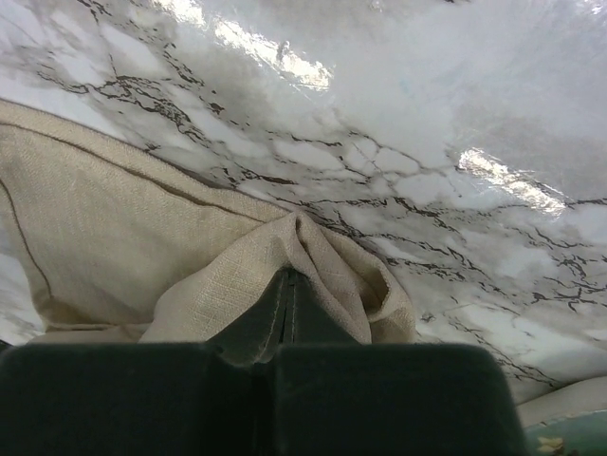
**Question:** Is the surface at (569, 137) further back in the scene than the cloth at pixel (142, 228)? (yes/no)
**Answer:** no

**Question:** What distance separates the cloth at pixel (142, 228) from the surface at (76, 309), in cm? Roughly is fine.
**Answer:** 11 centimeters

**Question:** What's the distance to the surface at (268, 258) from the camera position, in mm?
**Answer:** 147 millimeters

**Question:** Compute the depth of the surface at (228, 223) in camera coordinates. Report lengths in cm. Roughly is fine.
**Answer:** 15 centimeters

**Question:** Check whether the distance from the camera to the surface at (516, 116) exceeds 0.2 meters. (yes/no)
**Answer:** no

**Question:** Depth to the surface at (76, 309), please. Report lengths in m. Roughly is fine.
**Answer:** 0.24 meters

